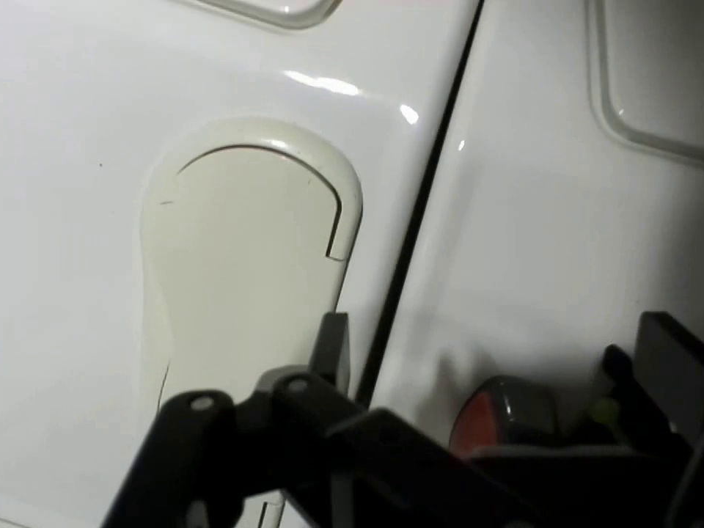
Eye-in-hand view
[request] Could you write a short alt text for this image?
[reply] A black robotic gripper reaches over glossy white panels separated by a dark gap, with a small red and black object near its jaws.
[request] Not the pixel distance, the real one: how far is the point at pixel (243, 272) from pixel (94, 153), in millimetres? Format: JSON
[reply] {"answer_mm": 125}
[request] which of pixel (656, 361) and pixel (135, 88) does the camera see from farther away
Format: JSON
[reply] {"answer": "pixel (135, 88)"}
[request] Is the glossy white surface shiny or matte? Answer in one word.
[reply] Shiny
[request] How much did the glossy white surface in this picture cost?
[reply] The photo gives no way to tell what it cost.
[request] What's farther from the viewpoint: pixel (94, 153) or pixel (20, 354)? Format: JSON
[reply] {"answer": "pixel (20, 354)"}
